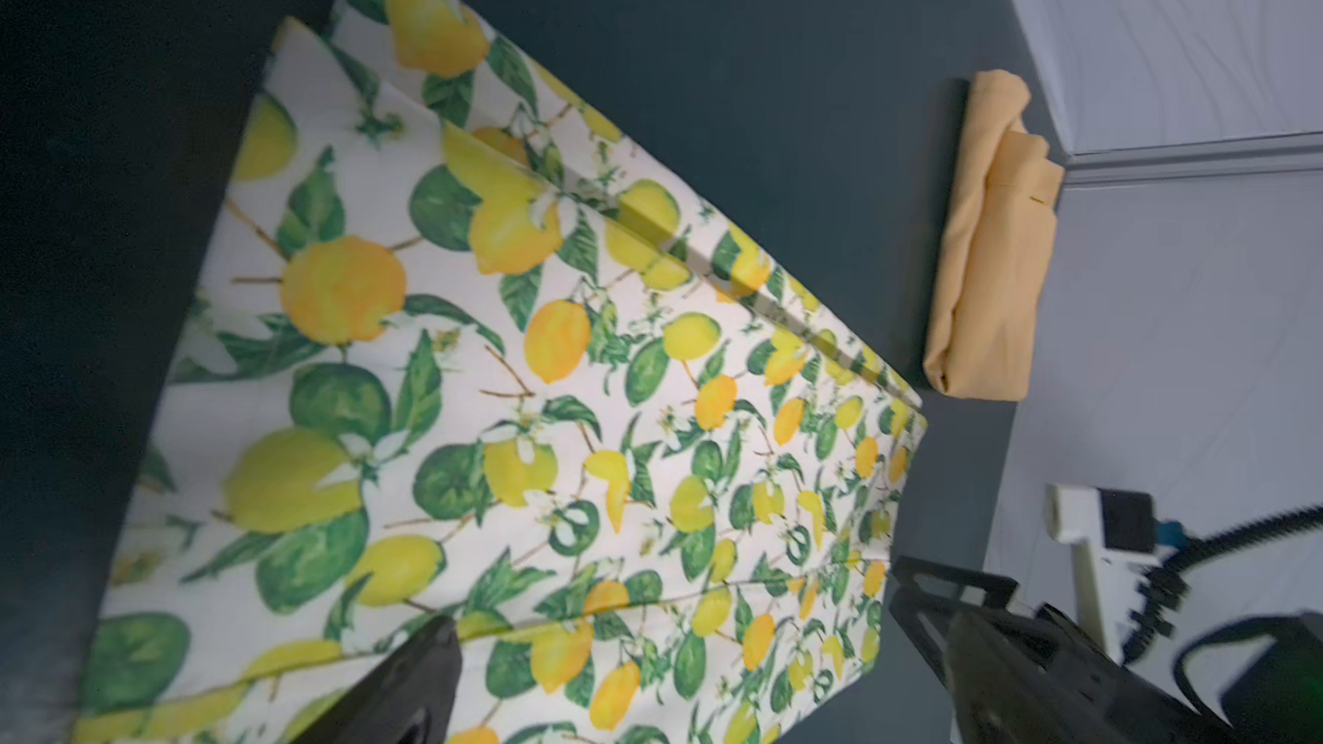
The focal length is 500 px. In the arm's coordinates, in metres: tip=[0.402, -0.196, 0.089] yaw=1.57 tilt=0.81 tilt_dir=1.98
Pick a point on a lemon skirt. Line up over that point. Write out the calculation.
Lemon skirt: pixel (519, 407)
Going straight down, the gripper lands at: (517, 518)
Offset right in the image ≈ 0.003 m
Offset up in the image ≈ 0.031 m
Image right, in the arm's axes = (cos(yaw), sin(yaw)) = (cos(1.57), sin(1.57)) = (0.001, 1.000)
Image up, in the arm's axes = (-sin(yaw), cos(yaw)) = (-1.000, 0.001)
Move = offset right * image right + offset up * image up = 0.003 * (0.001, 1.000) + 0.031 * (-1.000, 0.001) = (-0.031, 0.003) m
Goal = tip + move = (0.402, -0.196) + (-0.031, 0.003) = (0.371, -0.193) m
Length of the move = sqrt((-0.031)^2 + 0.003^2) = 0.031 m
Already lined up (within 0.02 m)? 0.031 >= 0.02, so no
